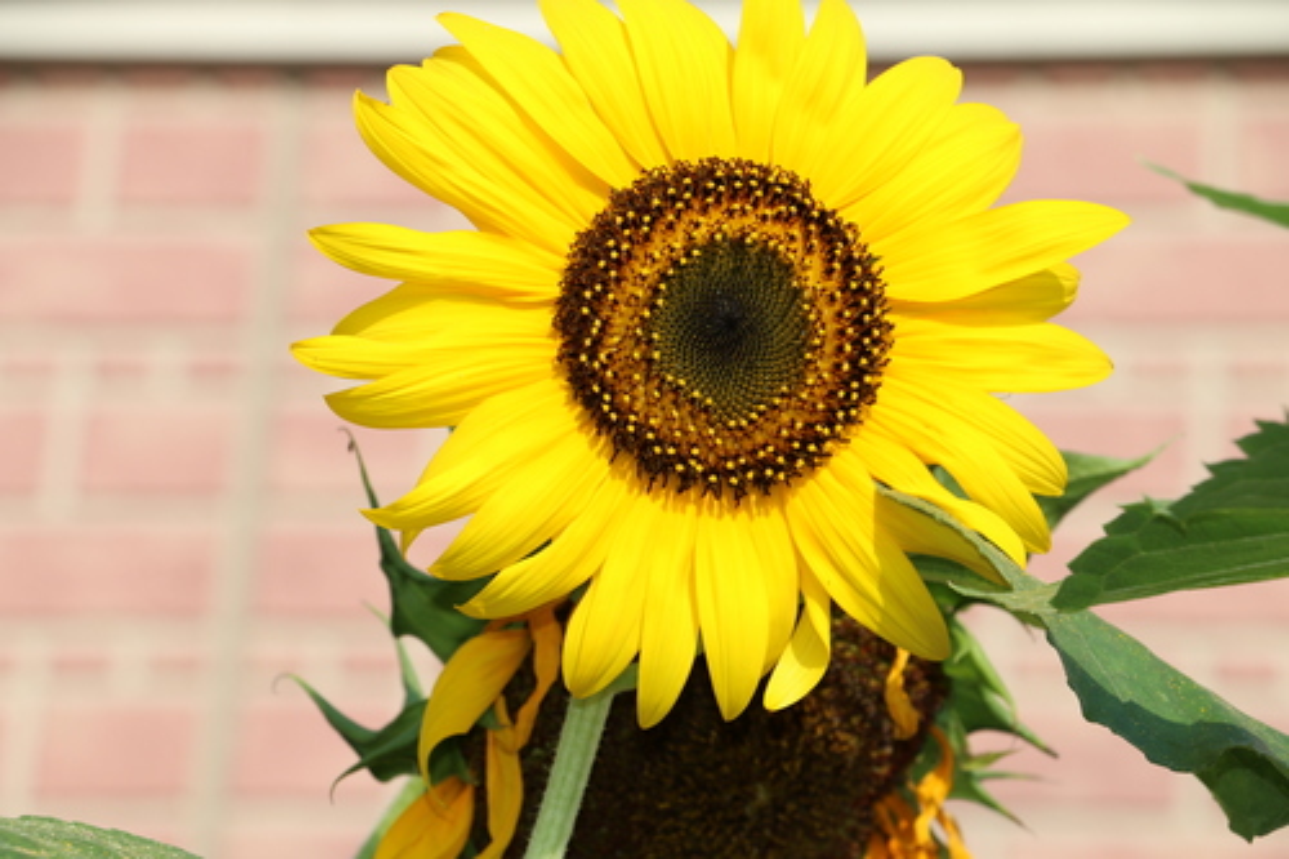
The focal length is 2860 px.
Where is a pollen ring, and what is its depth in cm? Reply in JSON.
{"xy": [723, 326], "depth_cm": 78.0}
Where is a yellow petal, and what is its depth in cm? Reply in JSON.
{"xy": [444, 259], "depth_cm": 75.3}
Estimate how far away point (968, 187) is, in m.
0.764
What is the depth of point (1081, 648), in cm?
66.0
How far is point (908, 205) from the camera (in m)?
0.771
